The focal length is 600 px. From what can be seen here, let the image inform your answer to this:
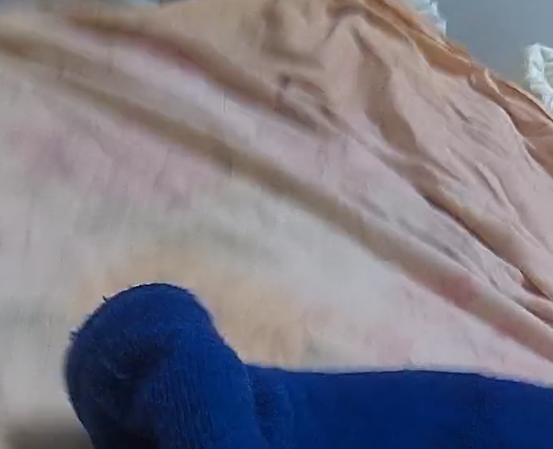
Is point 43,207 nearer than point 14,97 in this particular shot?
Yes

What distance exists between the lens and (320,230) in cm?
35.5

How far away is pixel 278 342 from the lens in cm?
25.5

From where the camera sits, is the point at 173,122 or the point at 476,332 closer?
the point at 476,332

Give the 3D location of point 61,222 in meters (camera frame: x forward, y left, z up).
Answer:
(0.272, 0.100, 0.003)

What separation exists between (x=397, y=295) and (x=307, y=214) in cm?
7.4

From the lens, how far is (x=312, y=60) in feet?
1.832

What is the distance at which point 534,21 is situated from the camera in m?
1.790

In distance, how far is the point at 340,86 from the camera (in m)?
0.549

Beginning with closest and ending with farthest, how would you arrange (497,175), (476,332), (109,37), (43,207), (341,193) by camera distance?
(43,207)
(476,332)
(341,193)
(109,37)
(497,175)

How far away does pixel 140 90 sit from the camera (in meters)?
0.406

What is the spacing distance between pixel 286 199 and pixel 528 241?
0.622ft

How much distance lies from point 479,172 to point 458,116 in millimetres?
79

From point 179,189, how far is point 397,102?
0.274 metres

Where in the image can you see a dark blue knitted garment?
(409,433)

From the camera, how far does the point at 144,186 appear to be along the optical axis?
1.080 ft

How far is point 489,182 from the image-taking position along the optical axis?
1.744 ft

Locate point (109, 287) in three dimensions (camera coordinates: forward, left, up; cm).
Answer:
(24.5, 7.0, -2.5)
